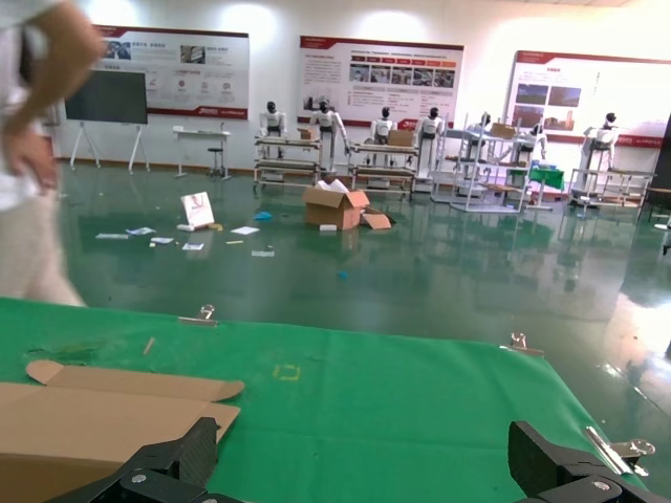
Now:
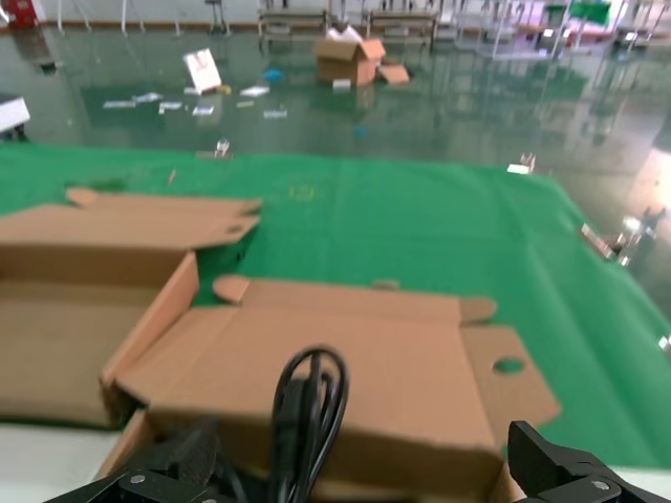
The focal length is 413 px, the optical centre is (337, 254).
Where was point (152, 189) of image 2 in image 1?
[125, 361]
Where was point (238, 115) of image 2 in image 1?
[227, 252]
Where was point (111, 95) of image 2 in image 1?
[106, 227]
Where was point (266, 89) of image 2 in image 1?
[256, 229]
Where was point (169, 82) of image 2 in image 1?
[164, 216]
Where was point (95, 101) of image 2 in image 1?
[91, 230]
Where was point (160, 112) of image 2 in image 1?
[151, 245]
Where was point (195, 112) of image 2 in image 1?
[185, 248]
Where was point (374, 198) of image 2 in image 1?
[364, 383]
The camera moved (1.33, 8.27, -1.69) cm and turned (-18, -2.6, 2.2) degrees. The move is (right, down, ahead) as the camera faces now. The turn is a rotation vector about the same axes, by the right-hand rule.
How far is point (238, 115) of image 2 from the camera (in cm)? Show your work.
Match in image 1: (227, 252)
Lens distortion: small
With the camera's turn undone = (227, 252) rotated by (18, 2.6, -2.2) degrees = (239, 123)
Disparity in y = 123 - 115 = 8 px, too small to triangulate
Estimated depth ~ 350.4 cm
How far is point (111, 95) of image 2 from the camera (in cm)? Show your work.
Match in image 1: (106, 227)
Lens distortion: small
With the camera's turn undone = (106, 227) rotated by (18, 2.6, -2.2) degrees = (112, 101)
Disparity in y = 101 - 95 = 6 px, too small to triangulate
Estimated depth ~ 387.0 cm
